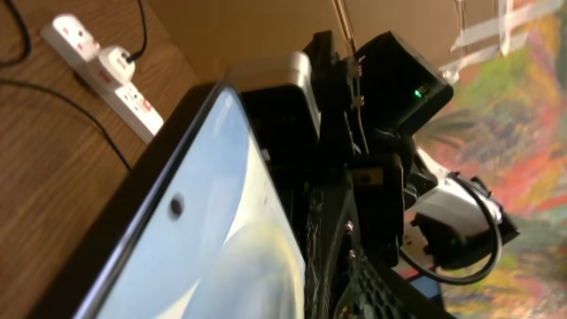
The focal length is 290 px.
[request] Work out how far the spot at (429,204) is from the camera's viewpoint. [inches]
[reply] approximately 12.3 inches
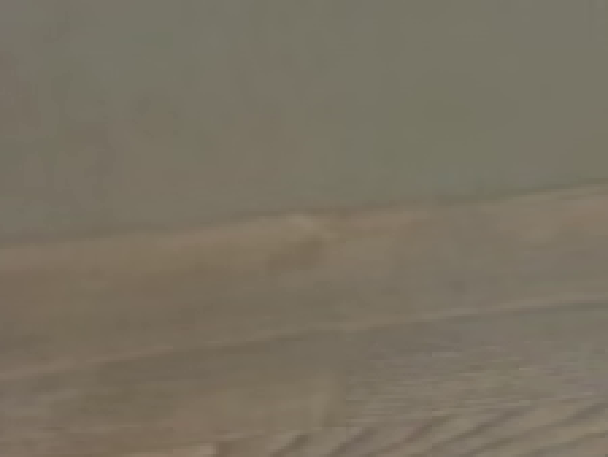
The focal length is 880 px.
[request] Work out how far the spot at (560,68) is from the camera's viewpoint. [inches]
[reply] approximately 22.8 inches
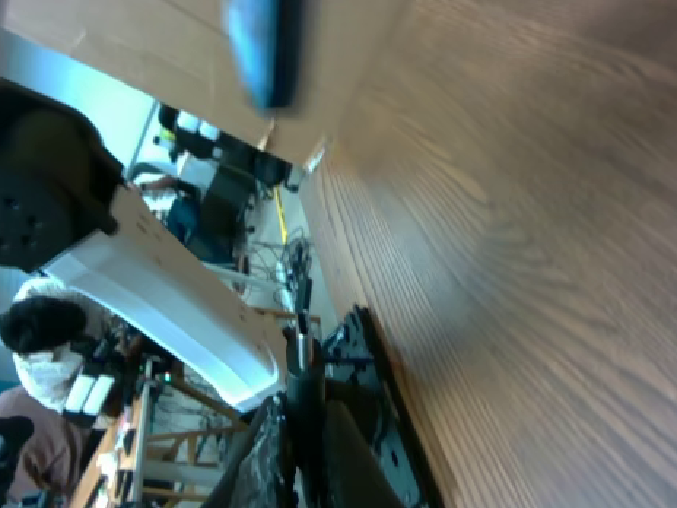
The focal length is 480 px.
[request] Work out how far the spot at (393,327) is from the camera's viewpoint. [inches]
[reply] approximately 21.2 inches
